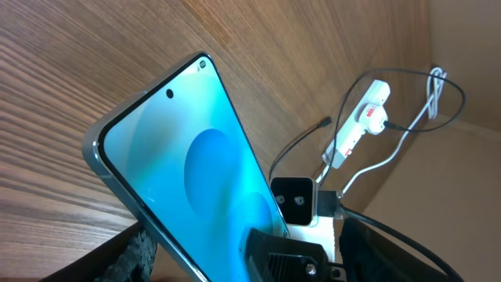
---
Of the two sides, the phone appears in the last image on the left.
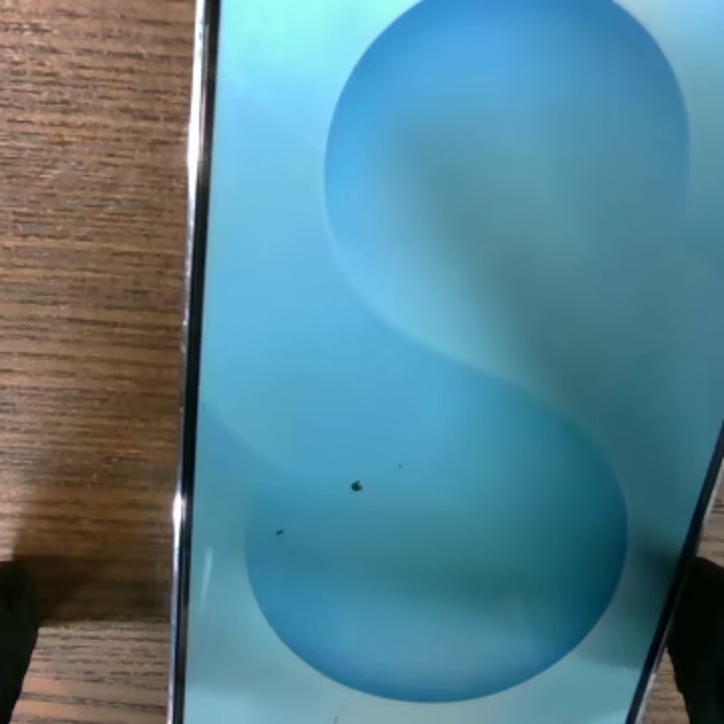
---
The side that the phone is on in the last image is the right.
